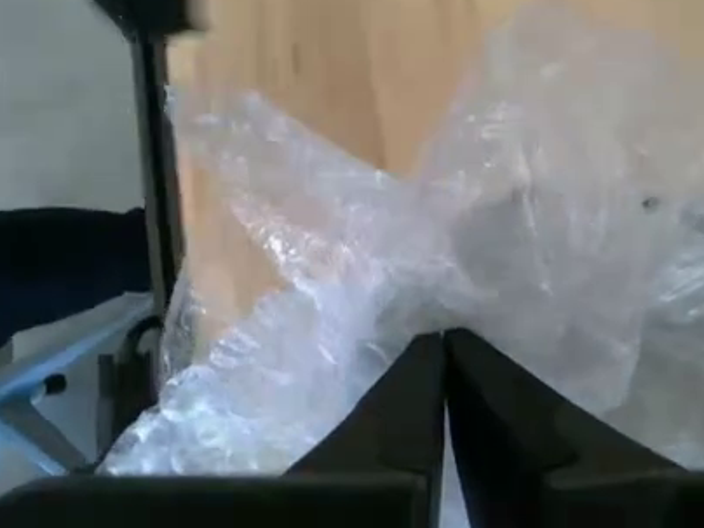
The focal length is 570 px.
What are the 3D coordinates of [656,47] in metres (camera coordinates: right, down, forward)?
(0.105, -0.075, 0.187)

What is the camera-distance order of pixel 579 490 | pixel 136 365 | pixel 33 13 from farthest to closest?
pixel 33 13
pixel 136 365
pixel 579 490

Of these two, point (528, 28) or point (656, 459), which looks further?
point (528, 28)

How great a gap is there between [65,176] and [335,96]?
1.153 meters

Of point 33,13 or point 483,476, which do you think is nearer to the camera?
point 483,476

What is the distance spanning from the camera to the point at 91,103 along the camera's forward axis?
4.000 ft

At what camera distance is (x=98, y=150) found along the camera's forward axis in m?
1.204

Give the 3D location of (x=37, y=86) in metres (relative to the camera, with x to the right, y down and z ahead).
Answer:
(-0.668, -0.380, 1.260)

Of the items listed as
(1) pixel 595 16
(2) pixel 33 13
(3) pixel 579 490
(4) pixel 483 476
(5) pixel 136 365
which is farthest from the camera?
(2) pixel 33 13

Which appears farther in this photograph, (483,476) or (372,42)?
(372,42)

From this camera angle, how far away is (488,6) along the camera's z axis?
21.1 centimetres

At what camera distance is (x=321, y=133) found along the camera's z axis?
0.762 ft

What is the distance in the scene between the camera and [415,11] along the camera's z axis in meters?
0.221

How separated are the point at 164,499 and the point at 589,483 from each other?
0.121 feet

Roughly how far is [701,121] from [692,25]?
34 mm

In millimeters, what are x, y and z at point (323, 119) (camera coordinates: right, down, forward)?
(-11, -59, 232)

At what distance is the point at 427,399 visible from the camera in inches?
2.91

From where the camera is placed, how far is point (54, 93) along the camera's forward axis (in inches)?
49.09

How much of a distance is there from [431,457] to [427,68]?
185mm

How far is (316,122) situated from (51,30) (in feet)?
4.210

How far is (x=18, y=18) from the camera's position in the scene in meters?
1.287

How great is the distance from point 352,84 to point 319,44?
2.4cm

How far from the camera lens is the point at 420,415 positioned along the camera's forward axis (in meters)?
0.069
